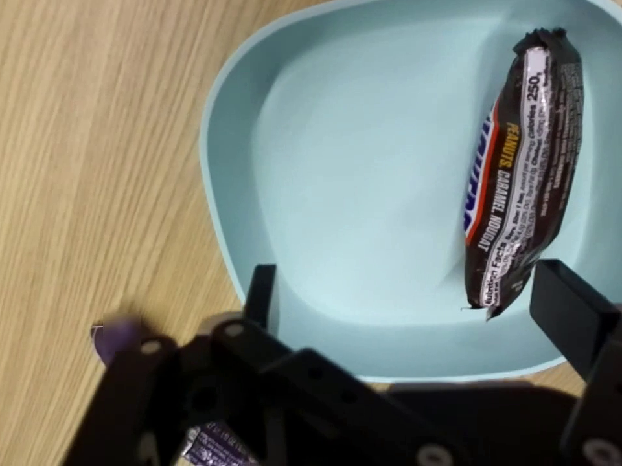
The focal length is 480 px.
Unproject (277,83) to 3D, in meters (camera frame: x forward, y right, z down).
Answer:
(0.223, -0.016, -0.071)

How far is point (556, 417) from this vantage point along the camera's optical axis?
0.288 ft

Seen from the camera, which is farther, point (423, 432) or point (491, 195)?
point (491, 195)

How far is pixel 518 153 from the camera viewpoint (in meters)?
0.190

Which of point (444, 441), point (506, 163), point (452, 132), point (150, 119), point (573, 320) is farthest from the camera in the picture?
point (150, 119)

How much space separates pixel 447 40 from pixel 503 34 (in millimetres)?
23

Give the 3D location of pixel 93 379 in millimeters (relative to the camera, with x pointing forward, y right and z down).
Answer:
(337, -153, 104)

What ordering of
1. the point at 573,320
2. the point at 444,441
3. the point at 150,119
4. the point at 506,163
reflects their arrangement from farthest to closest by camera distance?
1. the point at 150,119
2. the point at 506,163
3. the point at 573,320
4. the point at 444,441

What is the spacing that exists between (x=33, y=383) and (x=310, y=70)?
0.303 meters

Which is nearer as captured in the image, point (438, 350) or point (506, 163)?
point (506, 163)

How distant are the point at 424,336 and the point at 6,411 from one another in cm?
32.6

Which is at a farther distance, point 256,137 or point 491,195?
point 256,137

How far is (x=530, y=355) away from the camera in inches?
9.19

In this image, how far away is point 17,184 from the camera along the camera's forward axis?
0.273 metres

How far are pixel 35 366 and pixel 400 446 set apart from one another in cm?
34.5

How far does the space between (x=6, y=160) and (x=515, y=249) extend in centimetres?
27.0

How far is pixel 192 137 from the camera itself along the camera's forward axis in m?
0.243

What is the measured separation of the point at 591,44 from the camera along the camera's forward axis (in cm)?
18.9

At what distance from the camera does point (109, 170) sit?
258 mm

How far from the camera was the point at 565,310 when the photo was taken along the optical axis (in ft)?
0.457

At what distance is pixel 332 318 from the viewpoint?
26.9cm

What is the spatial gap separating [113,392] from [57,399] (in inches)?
12.21

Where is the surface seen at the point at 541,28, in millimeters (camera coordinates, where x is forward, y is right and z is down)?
(178, 87, -77)
